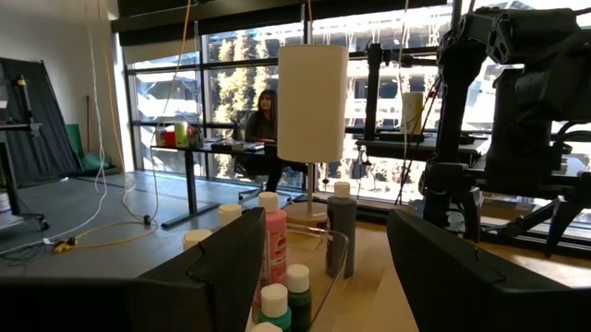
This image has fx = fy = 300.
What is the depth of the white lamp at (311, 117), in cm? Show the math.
Actual size ≈ 38.6 cm
Edge pixels: (309, 220), (313, 44)
Size in pixels = sqrt((313 - 309)^2 + (220 - 44)^2) = 176 px
Depth = focal length * actual size / size in pixels = 300 * 38.6 / 176 = 65.8 cm
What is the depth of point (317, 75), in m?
0.612
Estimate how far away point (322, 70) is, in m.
0.608
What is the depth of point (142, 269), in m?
2.051
